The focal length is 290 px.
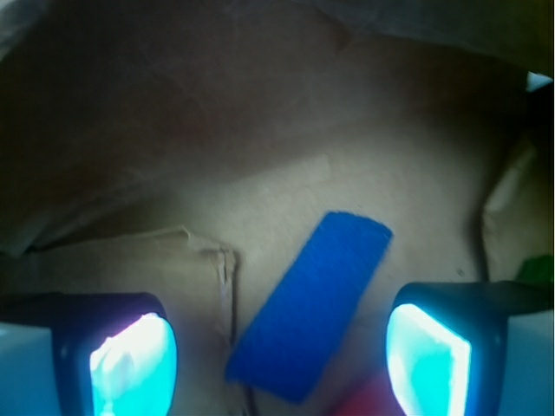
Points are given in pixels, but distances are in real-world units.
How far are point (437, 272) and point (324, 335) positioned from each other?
56mm

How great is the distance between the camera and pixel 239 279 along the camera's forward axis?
4.70 inches

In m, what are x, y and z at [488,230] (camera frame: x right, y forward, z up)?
(0.080, 0.097, -0.006)

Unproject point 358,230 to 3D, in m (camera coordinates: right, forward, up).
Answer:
(0.034, 0.102, -0.006)

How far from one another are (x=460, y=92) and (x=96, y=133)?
0.470 feet

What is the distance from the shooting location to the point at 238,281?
0.12m

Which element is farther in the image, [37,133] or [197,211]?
[197,211]

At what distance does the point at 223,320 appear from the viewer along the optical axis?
11.3 cm

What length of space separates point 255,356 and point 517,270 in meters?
0.10

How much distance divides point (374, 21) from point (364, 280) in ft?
0.27

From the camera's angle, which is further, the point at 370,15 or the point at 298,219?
the point at 298,219

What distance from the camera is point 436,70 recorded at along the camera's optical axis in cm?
10.6

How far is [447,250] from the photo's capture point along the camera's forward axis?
114 millimetres

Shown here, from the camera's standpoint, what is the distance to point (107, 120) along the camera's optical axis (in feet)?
0.30

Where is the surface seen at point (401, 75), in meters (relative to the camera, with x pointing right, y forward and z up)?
(0.054, 0.108, 0.053)

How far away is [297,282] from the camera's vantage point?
0.323 feet

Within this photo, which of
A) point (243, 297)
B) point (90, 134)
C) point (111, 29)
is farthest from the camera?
point (243, 297)

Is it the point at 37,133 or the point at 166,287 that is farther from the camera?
the point at 166,287

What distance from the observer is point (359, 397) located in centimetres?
9.9

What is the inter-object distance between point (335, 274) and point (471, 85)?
0.10 metres

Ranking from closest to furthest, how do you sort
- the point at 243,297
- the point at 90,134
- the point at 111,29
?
the point at 111,29 → the point at 90,134 → the point at 243,297

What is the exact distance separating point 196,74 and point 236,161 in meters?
0.04

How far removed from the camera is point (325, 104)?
0.12 metres
